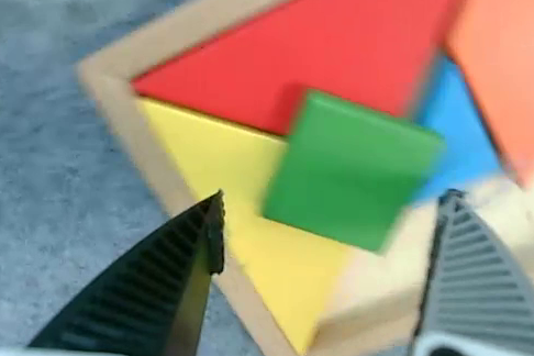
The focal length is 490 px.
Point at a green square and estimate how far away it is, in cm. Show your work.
Location: (355, 163)
Edges: (286, 152), (412, 194)
Span in the image = √((412 − 286)² + (194 − 152)²) = 133 px
True span ≈ 3.3 cm
Depth = focal length × true span / span in the image = 490 × 3.3 / 133 = 12.2 cm
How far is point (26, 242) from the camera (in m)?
0.153
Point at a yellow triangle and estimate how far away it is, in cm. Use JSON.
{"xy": [293, 266], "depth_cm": 14.1}
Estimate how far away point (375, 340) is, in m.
0.152
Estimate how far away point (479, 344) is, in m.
0.074
